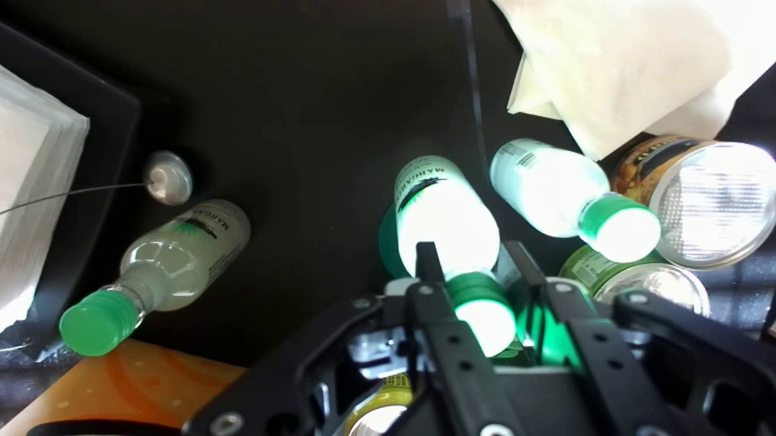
Rotate the picture so its left edge becomes the top. Is the round green lid located at (x=98, y=323) now above or below the larger can located at (x=701, y=180)? above
Which direction of camera yaw, right or left, would bring the mint-green bottle located at (x=179, y=256) closer to the middle of the image? left
If this image were mirrored top-to-bottom, would the green can located at (x=607, y=277) then be to the left or right of the mint-green bottle located at (x=179, y=256)? right
With the least rotation, the arm should get the larger can located at (x=701, y=180) off the edge of the image. Should the camera yaw right or left? left
Is the green can located at (x=607, y=277)'s center x pixel coordinate less than the round green lid located at (x=98, y=323)'s? no
If fog creeps into the image from the bottom edge, which of the round green lid located at (x=98, y=323) or the mint-green bottle located at (x=179, y=256) is swallowed first? the round green lid
